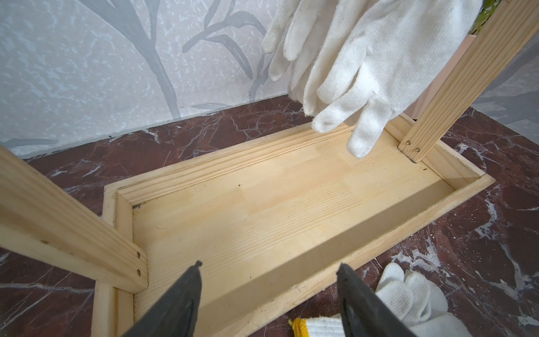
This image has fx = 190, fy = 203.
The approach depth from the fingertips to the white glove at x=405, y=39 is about 14.0 centimeters.
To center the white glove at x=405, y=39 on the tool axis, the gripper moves 12.4 centimeters right and 10.8 centimeters up.
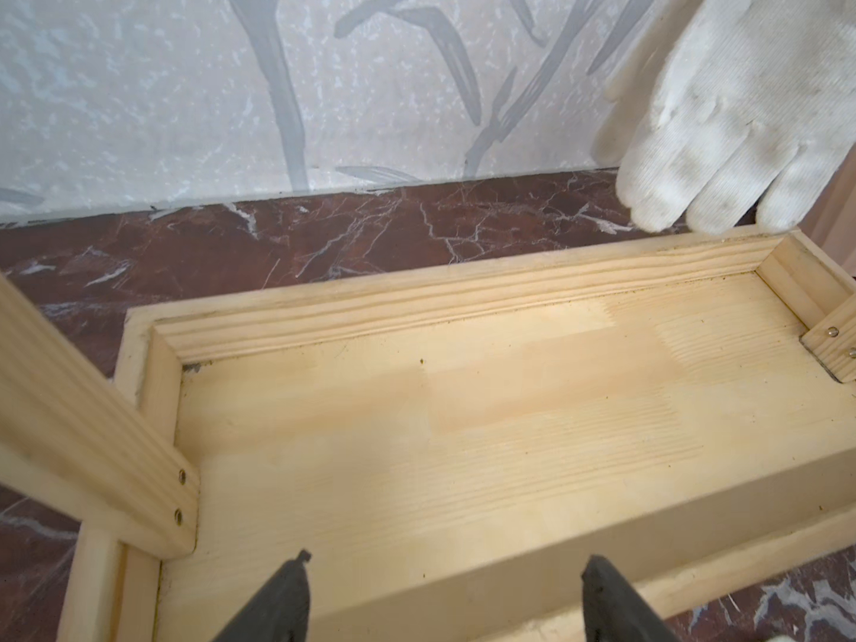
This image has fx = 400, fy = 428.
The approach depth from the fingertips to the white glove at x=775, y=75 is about 16.4 centimeters.
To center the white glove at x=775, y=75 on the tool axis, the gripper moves 15.9 centimeters right and 11.4 centimeters up.
